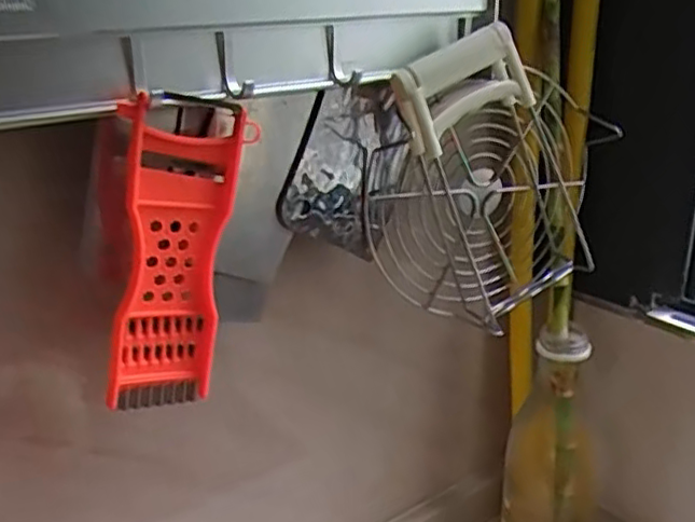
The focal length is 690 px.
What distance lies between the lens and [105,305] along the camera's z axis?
381 mm

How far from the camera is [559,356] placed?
0.53 meters

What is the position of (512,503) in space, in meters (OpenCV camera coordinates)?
(0.139, 0.204, 0.584)

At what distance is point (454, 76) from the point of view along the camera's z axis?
1.381 feet

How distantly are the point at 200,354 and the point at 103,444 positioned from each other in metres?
0.10

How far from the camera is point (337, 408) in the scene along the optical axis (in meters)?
0.54

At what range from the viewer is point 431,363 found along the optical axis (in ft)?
1.98

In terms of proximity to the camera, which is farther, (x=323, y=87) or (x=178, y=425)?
(x=178, y=425)

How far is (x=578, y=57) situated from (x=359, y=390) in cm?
30.3

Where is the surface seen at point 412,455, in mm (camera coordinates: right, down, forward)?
(57, 172, 613)

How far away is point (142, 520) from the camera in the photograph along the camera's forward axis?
45.7cm

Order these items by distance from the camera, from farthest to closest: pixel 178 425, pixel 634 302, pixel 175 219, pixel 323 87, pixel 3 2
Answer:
pixel 634 302, pixel 178 425, pixel 323 87, pixel 175 219, pixel 3 2

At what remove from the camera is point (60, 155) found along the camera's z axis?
34.7 centimetres

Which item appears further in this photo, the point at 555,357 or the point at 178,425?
the point at 555,357

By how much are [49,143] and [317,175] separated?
6.00 inches

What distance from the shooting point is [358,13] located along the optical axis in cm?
38.8

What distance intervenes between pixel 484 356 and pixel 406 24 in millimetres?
333

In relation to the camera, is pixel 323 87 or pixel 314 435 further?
pixel 314 435

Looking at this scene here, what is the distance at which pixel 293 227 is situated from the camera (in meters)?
0.42

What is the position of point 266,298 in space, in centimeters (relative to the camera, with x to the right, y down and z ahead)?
(-5.1, 2.3, 43.8)

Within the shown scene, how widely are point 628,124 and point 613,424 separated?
0.30 metres

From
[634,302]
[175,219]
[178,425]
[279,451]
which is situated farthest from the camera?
[634,302]

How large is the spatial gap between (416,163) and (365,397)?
0.21 meters
